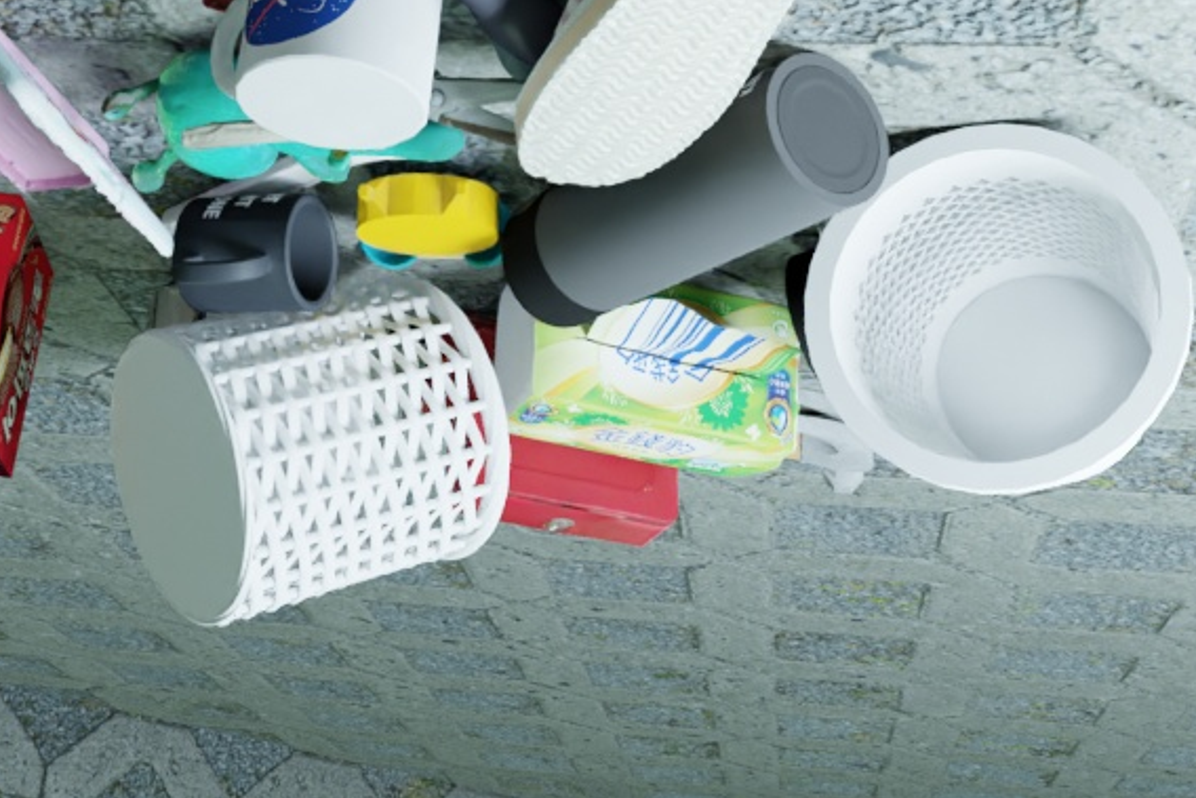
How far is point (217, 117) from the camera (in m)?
1.002
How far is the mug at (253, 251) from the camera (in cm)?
115.7
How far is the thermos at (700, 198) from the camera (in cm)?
106.6
